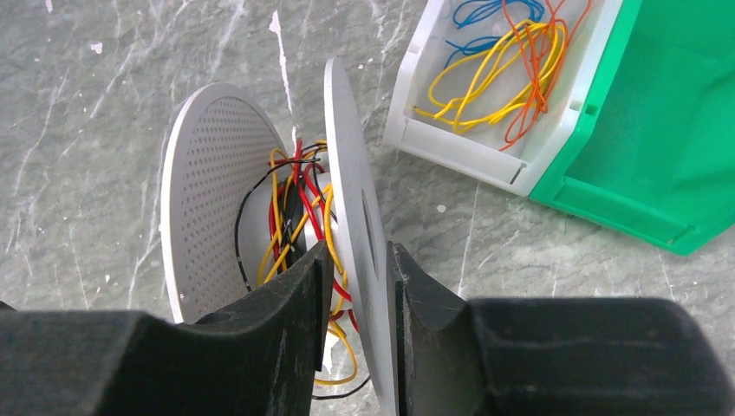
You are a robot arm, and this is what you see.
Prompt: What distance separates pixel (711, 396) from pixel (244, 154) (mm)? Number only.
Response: 220

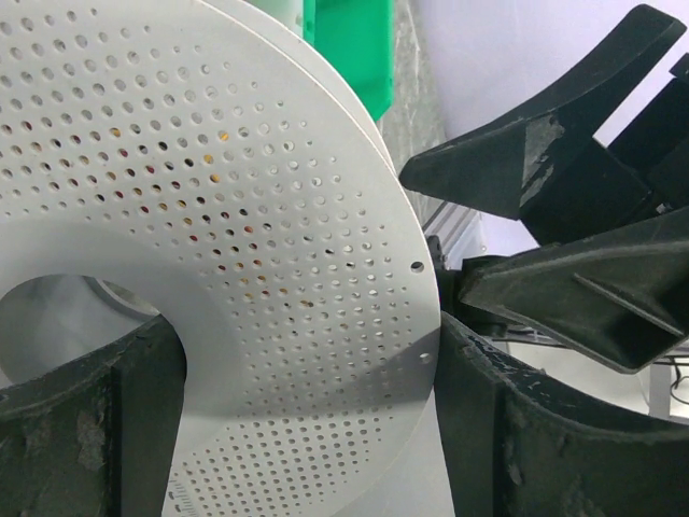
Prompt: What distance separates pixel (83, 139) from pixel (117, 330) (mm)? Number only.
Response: 78

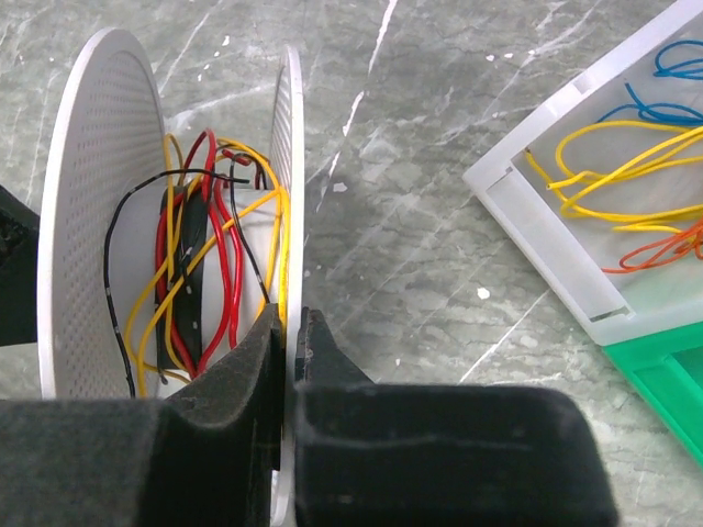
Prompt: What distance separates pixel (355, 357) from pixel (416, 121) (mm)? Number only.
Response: 157

